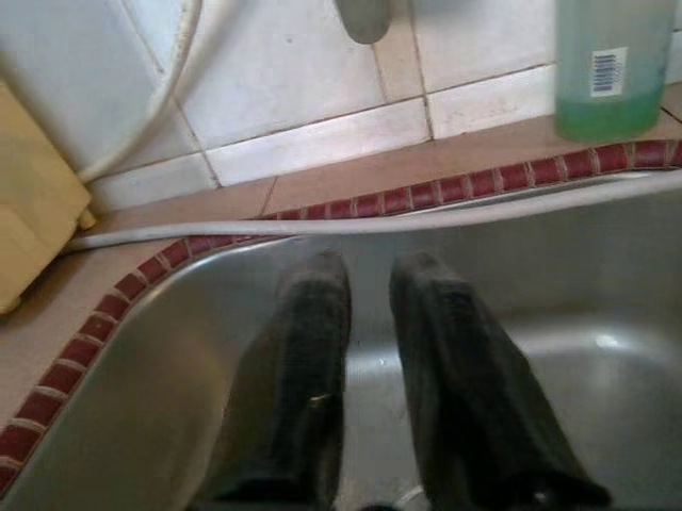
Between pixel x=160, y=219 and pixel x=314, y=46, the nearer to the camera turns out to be pixel x=314, y=46.
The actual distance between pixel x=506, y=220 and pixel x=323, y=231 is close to 12 cm.
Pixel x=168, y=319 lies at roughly 31 cm from the camera.
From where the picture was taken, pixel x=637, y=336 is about 30 cm away.
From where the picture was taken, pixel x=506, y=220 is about 26 cm away.
